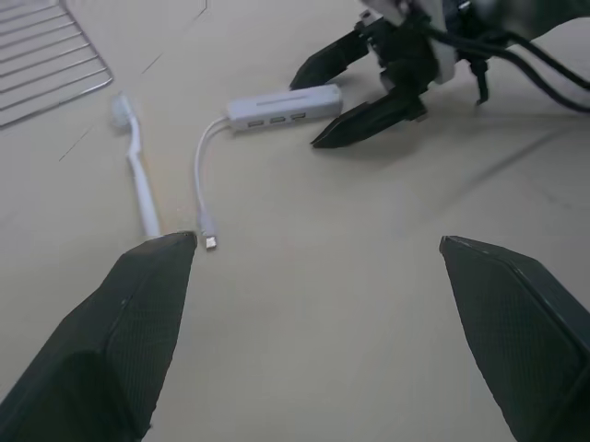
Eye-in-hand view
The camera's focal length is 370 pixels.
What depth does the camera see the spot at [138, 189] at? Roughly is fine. about 28 centimeters
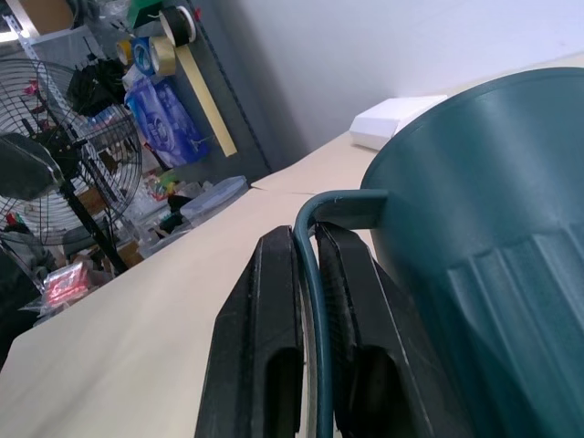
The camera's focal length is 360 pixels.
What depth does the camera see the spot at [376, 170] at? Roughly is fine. about 10 centimeters
